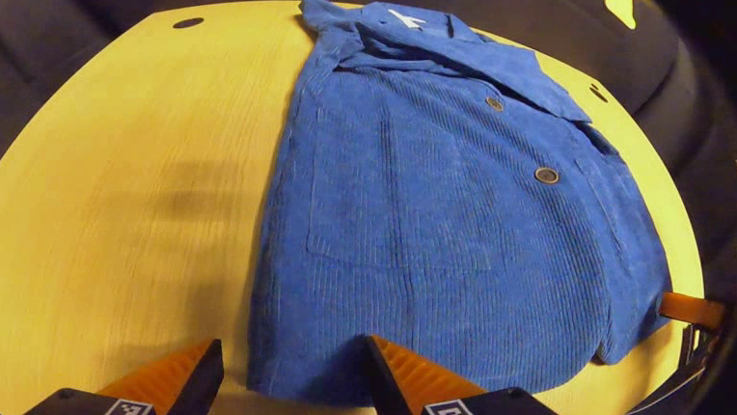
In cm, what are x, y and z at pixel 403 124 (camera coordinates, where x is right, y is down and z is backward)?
(3.1, -7.7, -24.6)

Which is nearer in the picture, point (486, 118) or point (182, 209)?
point (182, 209)

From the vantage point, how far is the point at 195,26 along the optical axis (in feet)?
1.150

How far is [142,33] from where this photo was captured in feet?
1.120

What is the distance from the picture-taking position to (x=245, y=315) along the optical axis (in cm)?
14.3

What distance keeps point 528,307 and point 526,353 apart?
33 millimetres

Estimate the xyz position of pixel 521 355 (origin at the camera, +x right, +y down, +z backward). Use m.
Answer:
(0.099, 0.094, -0.150)

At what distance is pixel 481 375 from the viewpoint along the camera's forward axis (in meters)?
0.140

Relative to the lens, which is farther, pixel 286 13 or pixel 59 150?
pixel 286 13

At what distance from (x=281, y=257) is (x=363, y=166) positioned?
0.302 feet

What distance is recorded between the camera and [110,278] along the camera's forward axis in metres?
0.135

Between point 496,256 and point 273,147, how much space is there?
0.176 m

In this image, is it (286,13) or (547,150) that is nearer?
(547,150)

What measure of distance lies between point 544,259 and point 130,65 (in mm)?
504

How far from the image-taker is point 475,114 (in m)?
0.267

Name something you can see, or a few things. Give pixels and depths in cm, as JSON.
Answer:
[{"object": "desk", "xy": [109, 201], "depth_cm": 16.5}]

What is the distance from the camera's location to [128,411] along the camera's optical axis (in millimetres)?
47

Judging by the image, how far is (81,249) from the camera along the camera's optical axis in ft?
0.458
